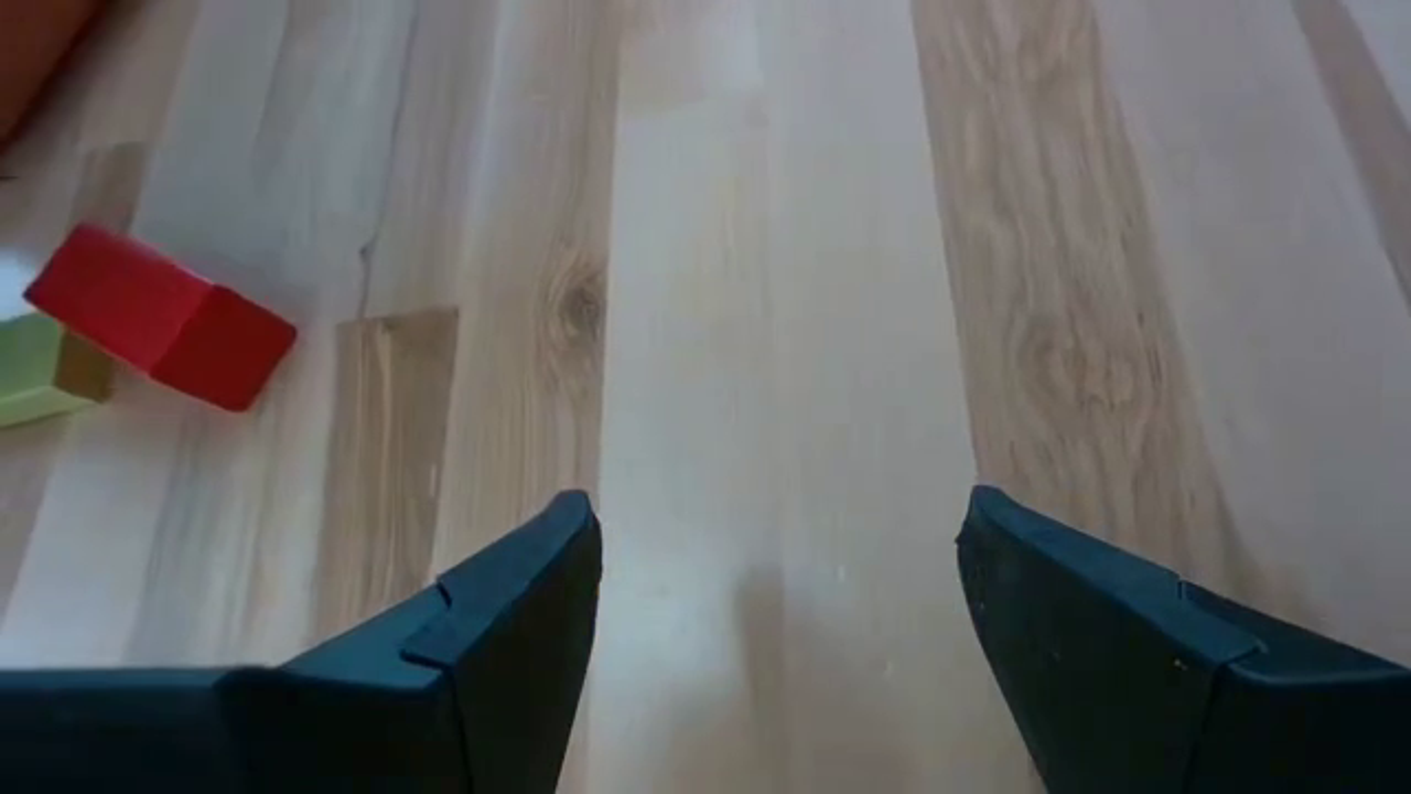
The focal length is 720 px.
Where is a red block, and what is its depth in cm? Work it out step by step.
Location: (164, 318)
Edge pixels: (53, 257), (267, 375)
Span in the image = √((267 − 53)² + (375 − 257)²) = 244 px
Real span ≈ 6.8 cm
Depth = focal length × real span ÷ span in the image = 720 × 6.8 ÷ 244 = 20.1 cm
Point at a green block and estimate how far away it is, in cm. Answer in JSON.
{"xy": [56, 371], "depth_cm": 20.9}
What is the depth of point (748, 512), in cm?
16.6
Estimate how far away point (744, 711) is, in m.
0.152
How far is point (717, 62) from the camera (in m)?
0.212
